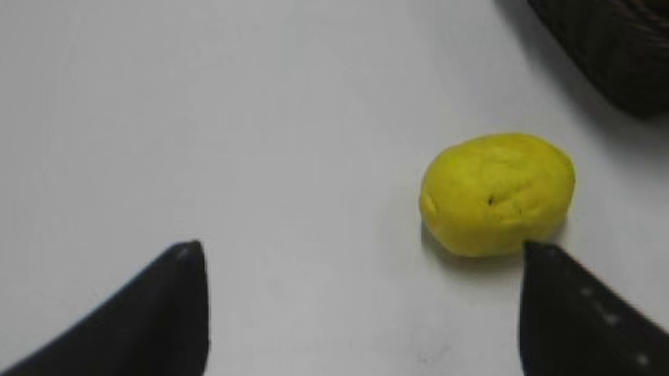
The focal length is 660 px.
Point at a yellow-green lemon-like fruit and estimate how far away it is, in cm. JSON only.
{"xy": [499, 194], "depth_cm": 32.5}
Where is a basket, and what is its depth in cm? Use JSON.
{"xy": [619, 39], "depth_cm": 36.3}
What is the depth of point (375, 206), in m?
0.386
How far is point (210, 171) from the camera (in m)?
0.402
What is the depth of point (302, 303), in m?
0.352
